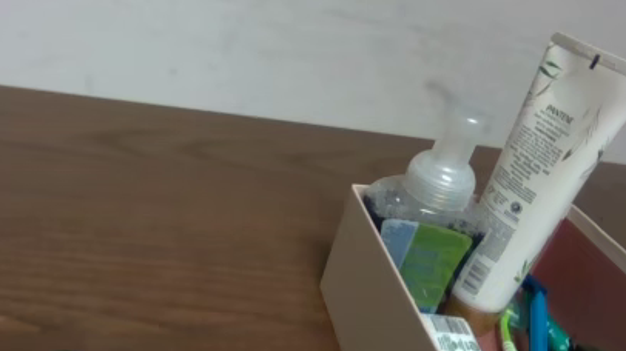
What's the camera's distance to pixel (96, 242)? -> 14.3 in
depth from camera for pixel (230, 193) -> 18.2 in
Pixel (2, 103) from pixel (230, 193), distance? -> 10.3 in
